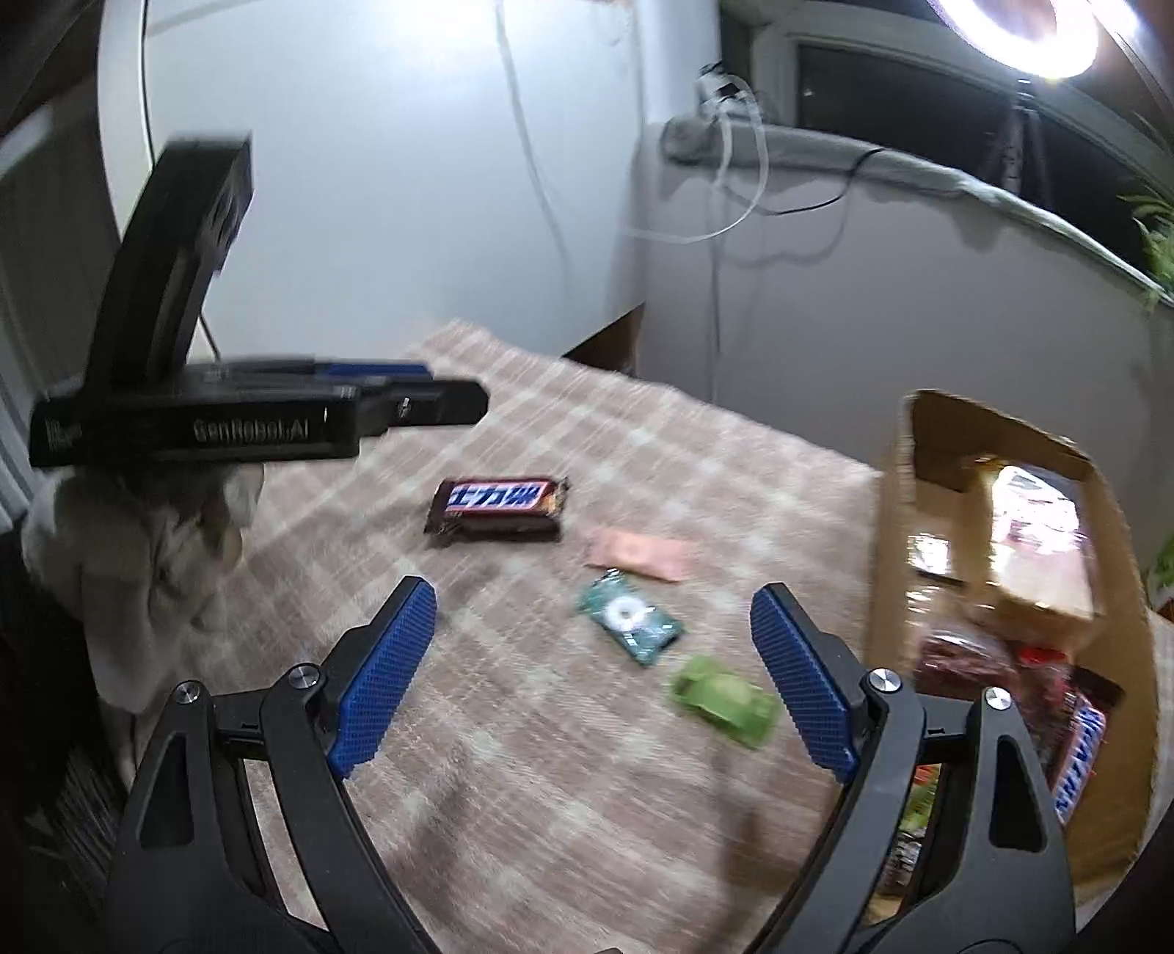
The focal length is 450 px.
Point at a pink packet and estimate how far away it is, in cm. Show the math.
Location: (638, 553)
Edges: (589, 544), (689, 564)
Size in the image = √((689 - 589)² + (564 - 544)²) = 102 px
True size ≈ 4.9 cm
Depth = focal length × true size / size in the image = 450 × 4.9 / 102 = 21.6 cm
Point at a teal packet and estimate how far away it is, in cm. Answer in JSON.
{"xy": [630, 616], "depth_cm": 18.7}
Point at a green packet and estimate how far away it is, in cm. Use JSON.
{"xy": [723, 700], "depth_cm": 15.6}
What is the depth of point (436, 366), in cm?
36.1
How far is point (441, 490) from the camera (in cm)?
24.0
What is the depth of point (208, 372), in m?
0.120
